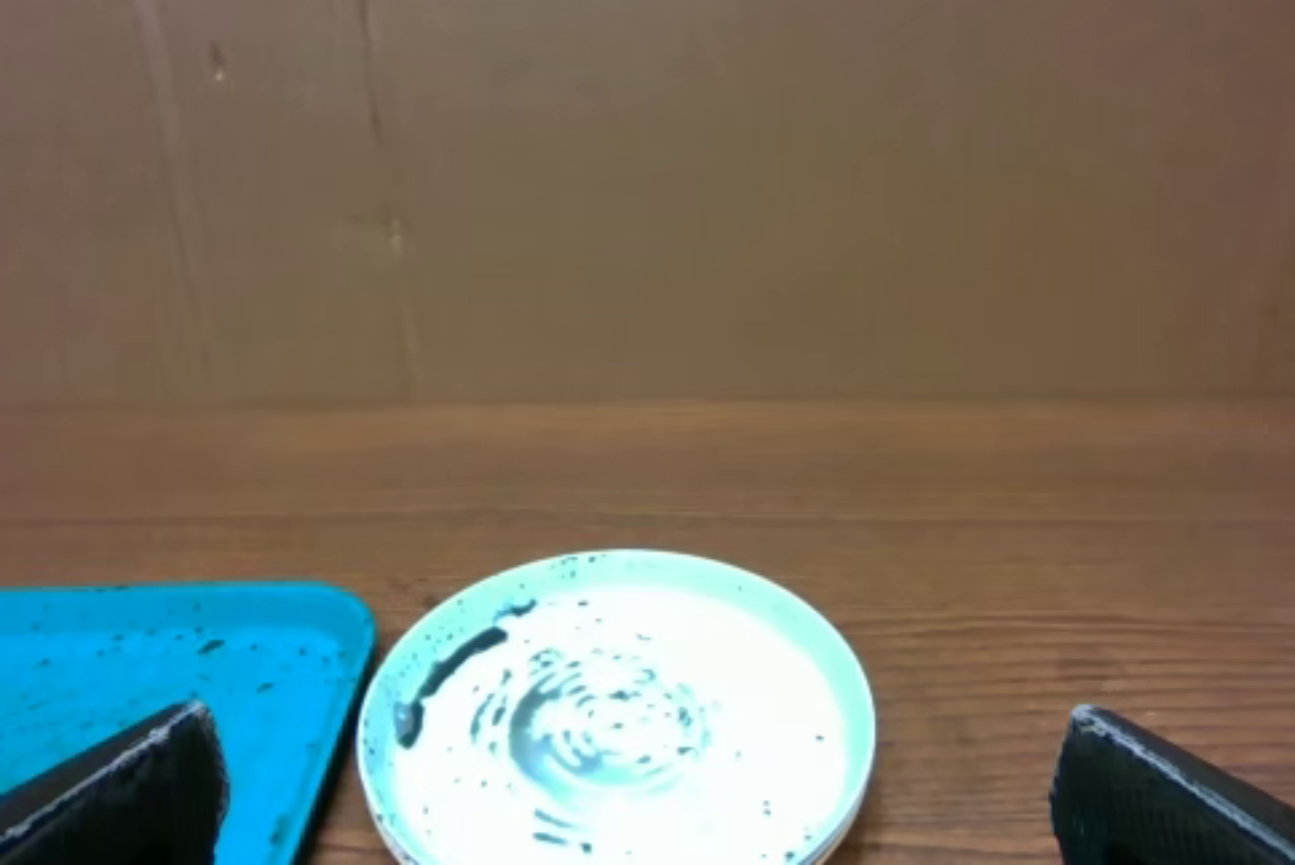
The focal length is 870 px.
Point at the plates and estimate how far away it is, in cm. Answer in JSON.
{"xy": [670, 678], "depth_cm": 34.6}
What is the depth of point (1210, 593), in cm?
40.6
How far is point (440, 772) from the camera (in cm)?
30.6
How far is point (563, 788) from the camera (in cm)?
30.0
